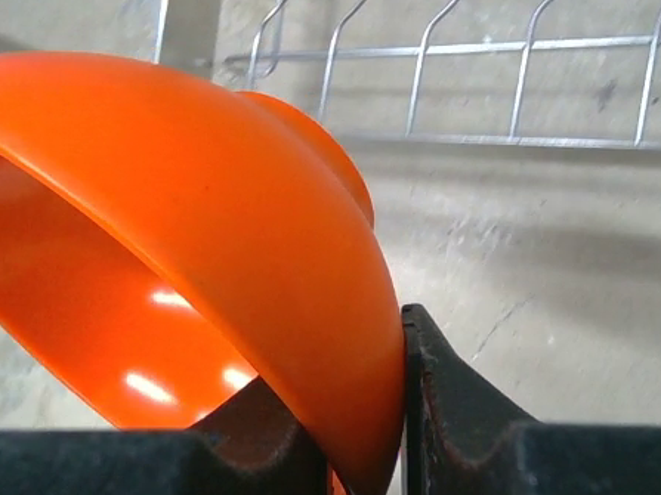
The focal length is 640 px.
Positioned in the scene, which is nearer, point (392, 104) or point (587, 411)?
point (587, 411)

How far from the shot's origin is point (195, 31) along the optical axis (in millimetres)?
353

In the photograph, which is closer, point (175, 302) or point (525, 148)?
point (175, 302)

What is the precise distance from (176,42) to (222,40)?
3.3 cm

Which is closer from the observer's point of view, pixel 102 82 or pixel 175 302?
pixel 102 82

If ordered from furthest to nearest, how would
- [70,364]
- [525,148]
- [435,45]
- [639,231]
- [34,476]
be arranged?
[435,45], [525,148], [639,231], [70,364], [34,476]

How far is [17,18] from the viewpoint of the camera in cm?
44.6

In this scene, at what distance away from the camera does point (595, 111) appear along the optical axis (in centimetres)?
23.6

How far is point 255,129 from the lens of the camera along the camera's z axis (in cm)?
9.6

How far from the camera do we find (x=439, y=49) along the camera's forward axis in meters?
0.273

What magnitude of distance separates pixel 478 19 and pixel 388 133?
6.1cm

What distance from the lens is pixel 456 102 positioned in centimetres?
26.7

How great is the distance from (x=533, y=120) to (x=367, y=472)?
190 millimetres

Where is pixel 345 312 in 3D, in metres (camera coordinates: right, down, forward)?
(0.002, 0.009, 0.091)

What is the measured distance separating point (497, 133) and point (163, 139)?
0.197 m

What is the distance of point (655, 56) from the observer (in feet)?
0.740

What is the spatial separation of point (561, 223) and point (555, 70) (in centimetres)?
6.1

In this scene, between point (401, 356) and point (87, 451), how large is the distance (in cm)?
7.6

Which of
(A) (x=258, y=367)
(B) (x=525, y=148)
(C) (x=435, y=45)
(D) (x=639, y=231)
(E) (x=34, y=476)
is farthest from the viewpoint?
(C) (x=435, y=45)

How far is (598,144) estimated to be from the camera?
0.233 meters

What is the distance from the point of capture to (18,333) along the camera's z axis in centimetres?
16.0

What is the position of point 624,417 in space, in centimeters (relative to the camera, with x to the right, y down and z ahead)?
(10.5, 6.1, 22.2)

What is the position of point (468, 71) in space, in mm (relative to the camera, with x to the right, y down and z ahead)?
(58, -74, 266)
